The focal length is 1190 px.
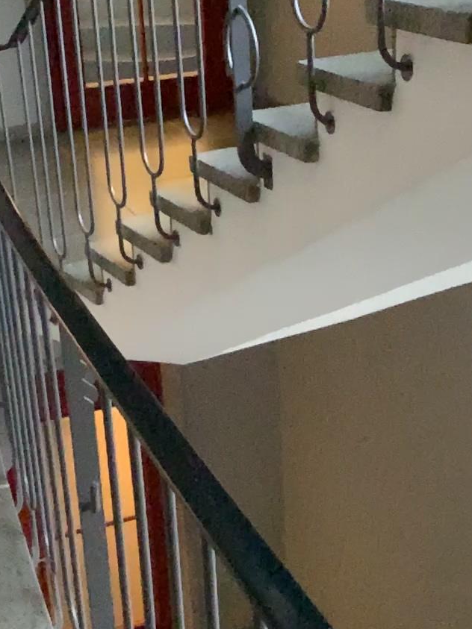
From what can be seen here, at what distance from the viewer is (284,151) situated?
2.73 meters

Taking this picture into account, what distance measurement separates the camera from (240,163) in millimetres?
2911

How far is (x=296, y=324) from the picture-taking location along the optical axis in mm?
3534

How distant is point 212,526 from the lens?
122 centimetres

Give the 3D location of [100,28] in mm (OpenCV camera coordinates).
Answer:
(-373, -787, 3290)

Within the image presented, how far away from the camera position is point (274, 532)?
16.0 ft

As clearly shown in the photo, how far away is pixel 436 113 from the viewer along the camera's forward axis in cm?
213

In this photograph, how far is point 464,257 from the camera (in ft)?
9.18

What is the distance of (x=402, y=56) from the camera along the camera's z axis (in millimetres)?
2214

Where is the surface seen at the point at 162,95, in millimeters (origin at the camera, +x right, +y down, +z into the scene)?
(-196, -581, 3170)

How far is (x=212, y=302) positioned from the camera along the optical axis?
3444 mm

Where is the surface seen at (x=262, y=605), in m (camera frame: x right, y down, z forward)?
(0.02, 0.27, 1.09)
